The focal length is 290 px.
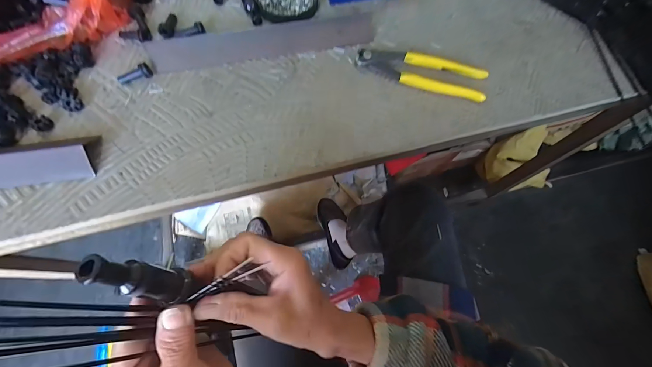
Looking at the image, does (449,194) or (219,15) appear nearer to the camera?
(219,15)

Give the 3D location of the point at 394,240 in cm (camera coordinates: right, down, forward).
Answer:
(12.1, 10.0, 51.2)

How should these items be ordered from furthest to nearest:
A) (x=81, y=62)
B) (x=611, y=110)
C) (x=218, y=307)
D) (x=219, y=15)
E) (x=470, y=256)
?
(x=470, y=256)
(x=611, y=110)
(x=219, y=15)
(x=81, y=62)
(x=218, y=307)

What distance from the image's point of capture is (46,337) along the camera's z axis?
0.15m

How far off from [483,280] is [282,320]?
106.0 cm

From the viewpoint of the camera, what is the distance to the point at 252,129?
34.0 cm

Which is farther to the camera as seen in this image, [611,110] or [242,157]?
[611,110]

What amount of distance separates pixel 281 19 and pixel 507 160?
3.112ft

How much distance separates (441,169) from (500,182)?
213 millimetres

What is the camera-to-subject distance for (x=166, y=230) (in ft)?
3.25

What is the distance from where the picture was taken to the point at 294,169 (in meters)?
0.32

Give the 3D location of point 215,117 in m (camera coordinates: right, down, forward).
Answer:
(-0.131, -0.078, 0.345)

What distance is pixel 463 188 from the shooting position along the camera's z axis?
114.9 centimetres

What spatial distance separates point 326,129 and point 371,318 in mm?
209

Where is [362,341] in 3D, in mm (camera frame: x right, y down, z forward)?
(31, 135, 248)

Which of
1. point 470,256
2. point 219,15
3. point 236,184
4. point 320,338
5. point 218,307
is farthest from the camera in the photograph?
point 470,256

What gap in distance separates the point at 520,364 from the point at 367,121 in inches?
10.91

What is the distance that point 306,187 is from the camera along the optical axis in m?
1.10

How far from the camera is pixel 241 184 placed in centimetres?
31.4

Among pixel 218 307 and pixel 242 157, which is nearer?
pixel 218 307

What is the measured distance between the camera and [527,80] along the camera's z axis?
0.38 m

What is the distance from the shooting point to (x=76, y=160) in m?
0.30

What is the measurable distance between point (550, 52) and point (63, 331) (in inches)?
22.74
